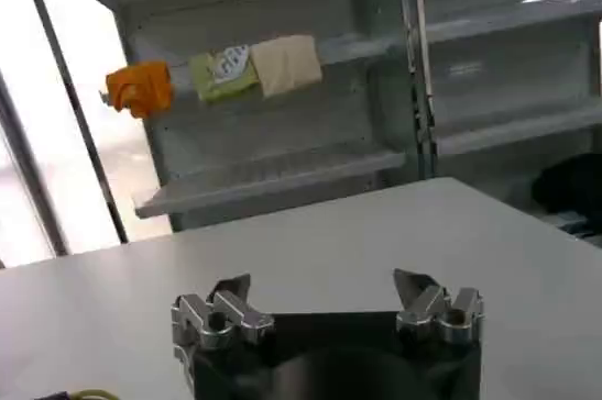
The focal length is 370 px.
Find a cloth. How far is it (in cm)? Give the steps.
Position in the image: (285, 59)
Edge pixels: (258, 71), (317, 56)
Size in the image = sqrt((317 - 258)**2 + (71 - 56)**2) = 61 px
Real size ~ 18.7 cm
Distance = focal length * real size / size in the image = 370 * 18.7 / 61 = 113.4 cm
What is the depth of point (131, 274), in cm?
51.4
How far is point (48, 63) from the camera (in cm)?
159.7
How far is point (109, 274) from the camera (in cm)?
53.0
